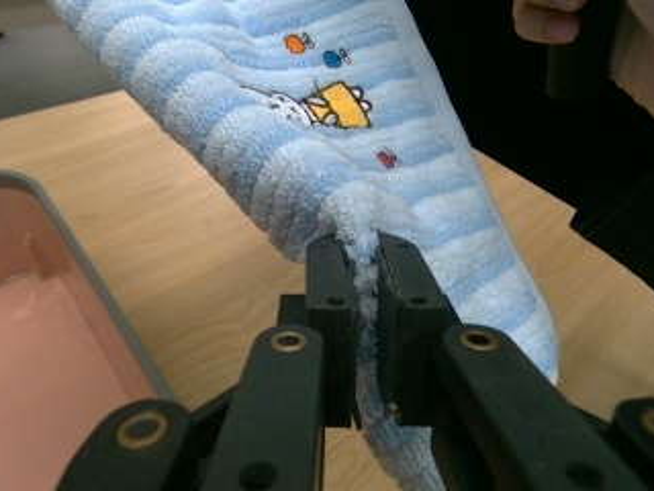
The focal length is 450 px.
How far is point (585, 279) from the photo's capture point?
39.4 cm

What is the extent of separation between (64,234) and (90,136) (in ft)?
0.833

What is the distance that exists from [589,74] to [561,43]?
0.021 metres

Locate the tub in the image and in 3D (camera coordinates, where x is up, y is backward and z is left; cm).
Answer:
(5, 338), at (-6.0, -27.8, 20.9)

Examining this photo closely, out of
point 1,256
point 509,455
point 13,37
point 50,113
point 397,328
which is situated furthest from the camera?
point 13,37

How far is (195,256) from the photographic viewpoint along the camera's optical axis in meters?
0.352

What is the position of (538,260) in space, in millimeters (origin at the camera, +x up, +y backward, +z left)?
(-14, -403, -189)

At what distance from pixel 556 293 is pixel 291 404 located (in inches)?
14.83

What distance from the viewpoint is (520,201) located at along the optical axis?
1.511ft

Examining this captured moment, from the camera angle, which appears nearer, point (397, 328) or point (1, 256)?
point (397, 328)

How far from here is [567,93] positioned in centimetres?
21.0

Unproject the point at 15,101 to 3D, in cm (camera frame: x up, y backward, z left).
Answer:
(49.0, -146.2, 106.0)

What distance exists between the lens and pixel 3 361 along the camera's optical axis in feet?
0.882

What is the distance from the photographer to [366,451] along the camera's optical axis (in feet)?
0.870

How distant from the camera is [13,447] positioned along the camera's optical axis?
237 millimetres

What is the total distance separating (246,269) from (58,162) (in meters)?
0.222

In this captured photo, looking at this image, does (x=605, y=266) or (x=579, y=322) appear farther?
(x=605, y=266)

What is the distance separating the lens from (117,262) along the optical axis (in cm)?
33.8
